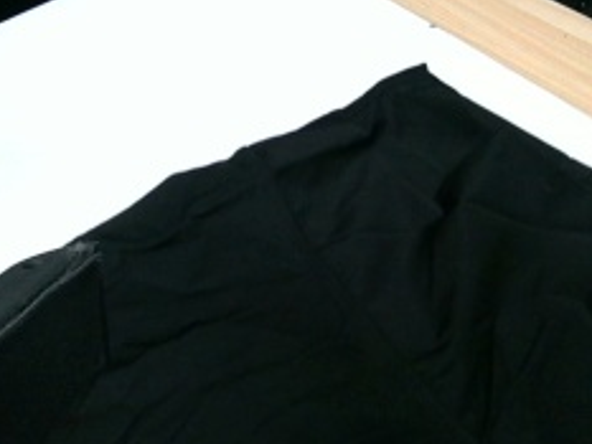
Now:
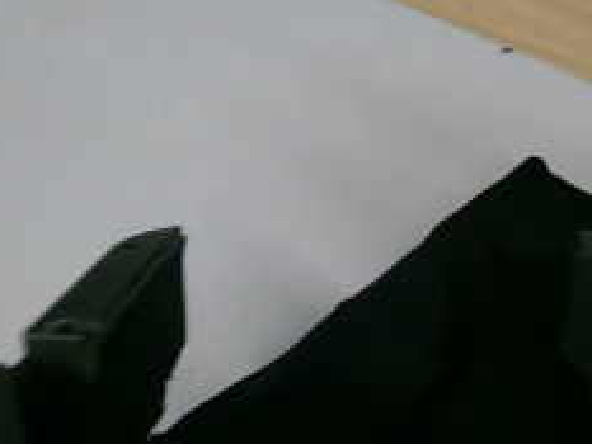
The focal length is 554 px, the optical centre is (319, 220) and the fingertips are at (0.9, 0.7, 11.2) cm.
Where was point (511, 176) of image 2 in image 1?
[403, 72]
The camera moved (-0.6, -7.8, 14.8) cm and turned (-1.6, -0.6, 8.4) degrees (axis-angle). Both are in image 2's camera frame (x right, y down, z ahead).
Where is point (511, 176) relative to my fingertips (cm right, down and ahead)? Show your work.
Same point in image 1: (403, 72)
Lens distortion: small
With the camera's turn undone = (403, 72) rotated by (1.6, 0.6, -8.4) degrees = (386, 44)
Shift in y = 44 - 176 = -132 px
Pixels from centre = 44 - 220 = -176 px
Depth = (focal length * move down - pixels from centre * move ahead) / shift = (554 * (-7.8) - (-176) * 14.8) / (-132) = (-4321.2 - (-2604.8)) / (-132) = -1716.4 / (-132) = 13.0 cm
Right of the camera = (x - centre x) * depth / focal length = (511 - 319) * 13.0 / 554 = 4.5 cm
Down from the camera = (y - centre y) * depth / focal length = (176 - 220) * 13.0 / 554 = -1.0 cm
Offset = (right, down, depth) - fingertips = (4.5, -1.0, 13.0) - (0.9, 0.7, 11.2) = (3.6, -1.7, 1.8) cm
Would closing now pinch that exact spot? no
